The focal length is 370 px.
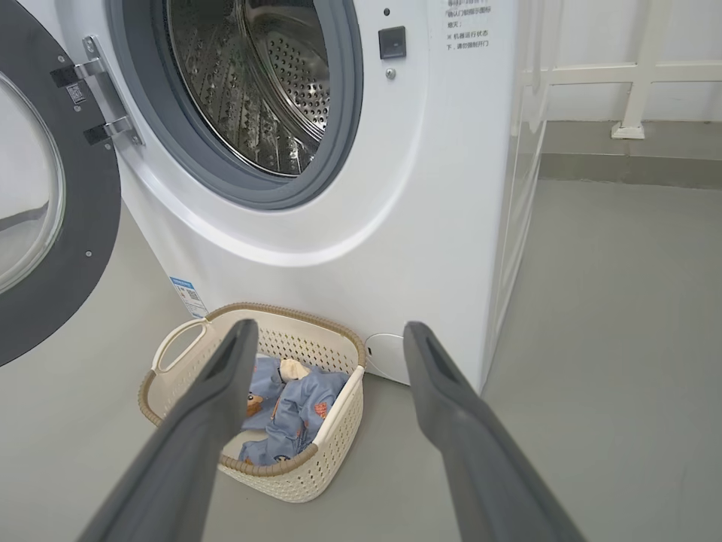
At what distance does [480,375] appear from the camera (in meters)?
0.468

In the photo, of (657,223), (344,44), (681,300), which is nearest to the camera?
(344,44)

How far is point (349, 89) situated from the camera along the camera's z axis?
13.12 inches

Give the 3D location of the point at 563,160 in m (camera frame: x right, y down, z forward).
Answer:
(0.497, -0.271, 0.968)

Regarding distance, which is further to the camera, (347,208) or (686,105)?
(686,105)

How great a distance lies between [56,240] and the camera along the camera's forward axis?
1.471 ft

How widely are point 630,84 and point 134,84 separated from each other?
105.9 centimetres

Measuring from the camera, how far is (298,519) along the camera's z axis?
0.446 m

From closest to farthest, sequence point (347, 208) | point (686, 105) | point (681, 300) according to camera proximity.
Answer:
point (347, 208)
point (681, 300)
point (686, 105)

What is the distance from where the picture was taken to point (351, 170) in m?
0.390

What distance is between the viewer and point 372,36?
30.1 cm

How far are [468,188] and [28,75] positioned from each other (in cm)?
50.0

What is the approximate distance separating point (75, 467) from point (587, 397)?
76.4 cm

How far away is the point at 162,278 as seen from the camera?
0.919 meters

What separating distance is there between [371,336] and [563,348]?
0.305 metres

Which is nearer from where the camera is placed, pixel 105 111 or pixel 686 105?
pixel 105 111

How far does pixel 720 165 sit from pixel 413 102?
0.901 m

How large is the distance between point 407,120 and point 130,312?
80.1 cm

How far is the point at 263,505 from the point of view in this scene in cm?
46.2

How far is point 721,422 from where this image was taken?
482 millimetres

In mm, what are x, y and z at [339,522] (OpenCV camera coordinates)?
(-25, 301, 441)

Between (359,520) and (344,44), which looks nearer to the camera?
(344,44)

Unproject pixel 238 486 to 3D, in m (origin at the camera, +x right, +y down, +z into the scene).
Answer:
(-0.165, 0.292, 0.482)
